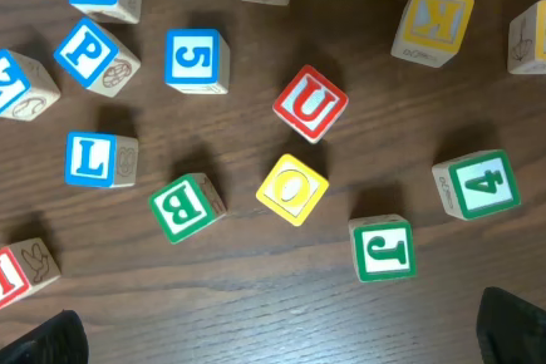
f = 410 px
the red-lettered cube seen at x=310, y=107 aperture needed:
3 centimeters
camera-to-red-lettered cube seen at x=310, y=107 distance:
22 centimeters
